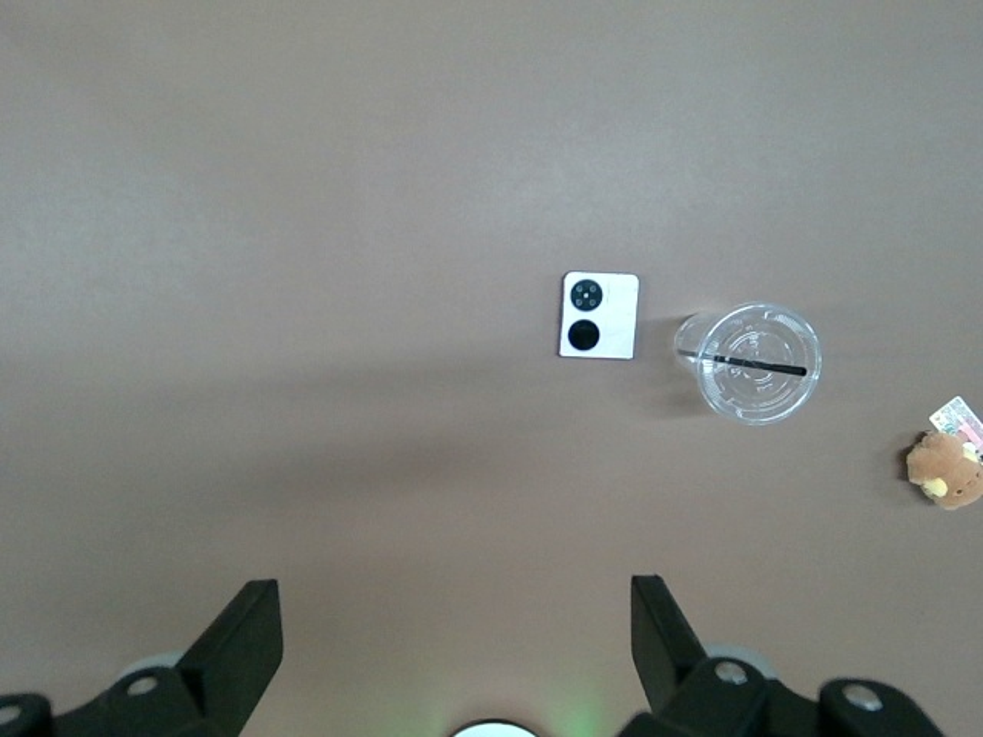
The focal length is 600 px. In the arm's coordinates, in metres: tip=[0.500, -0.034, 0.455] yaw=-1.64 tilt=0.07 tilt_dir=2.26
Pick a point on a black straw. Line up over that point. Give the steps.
Black straw: at (800, 372)
Where the gripper would land: (502, 356)
Error right in the picture: about 0.228 m
Error up in the picture: about 0.011 m (as if seen from straight overhead; perspective puts the point's pixel below the landing spot)
Picture right, in the arm's axes = (cos(yaw), sin(yaw)) = (cos(-1.64), sin(-1.64)) = (-0.069, -0.998)
Picture up, in the arm's axes = (-sin(yaw), cos(yaw)) = (0.998, -0.069)
Move = error right * picture right + error up * picture up = 0.228 * (-0.069, -0.998) + 0.011 * (0.998, -0.069) = (-0.005, -0.228) m
Target = tip + move = (0.500, -0.034) + (-0.005, -0.228) = (0.495, -0.262) m
Distance to move = sqrt((-0.005)^2 + (-0.228)^2) = 0.228 m
Lined up before moving (within 0.02 m)? 0.228 >= 0.02, so no
